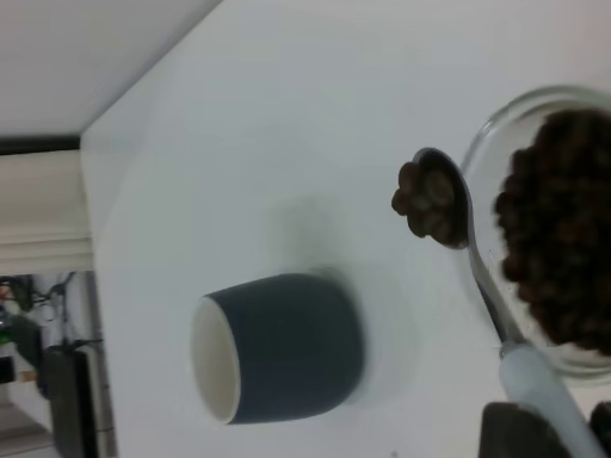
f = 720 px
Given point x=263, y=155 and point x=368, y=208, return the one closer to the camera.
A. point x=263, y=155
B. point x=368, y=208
B
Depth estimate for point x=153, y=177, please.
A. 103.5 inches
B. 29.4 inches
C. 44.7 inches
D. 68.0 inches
B
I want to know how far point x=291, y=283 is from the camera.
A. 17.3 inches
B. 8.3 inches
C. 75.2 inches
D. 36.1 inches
A
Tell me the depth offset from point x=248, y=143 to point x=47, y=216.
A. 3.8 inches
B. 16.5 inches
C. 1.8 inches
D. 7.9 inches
B
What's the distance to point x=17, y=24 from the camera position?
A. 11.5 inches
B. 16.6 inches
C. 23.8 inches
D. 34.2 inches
C
